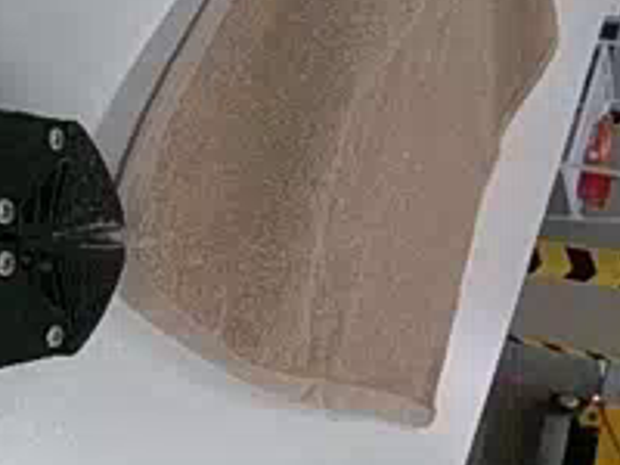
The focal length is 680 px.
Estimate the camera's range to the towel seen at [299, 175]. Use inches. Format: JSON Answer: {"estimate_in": 12}
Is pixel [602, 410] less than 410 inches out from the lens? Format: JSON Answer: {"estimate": true}
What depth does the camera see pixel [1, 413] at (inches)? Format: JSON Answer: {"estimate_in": 8}
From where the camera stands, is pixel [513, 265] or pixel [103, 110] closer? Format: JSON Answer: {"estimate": "pixel [103, 110]"}
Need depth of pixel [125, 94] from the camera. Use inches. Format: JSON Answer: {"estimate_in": 10}
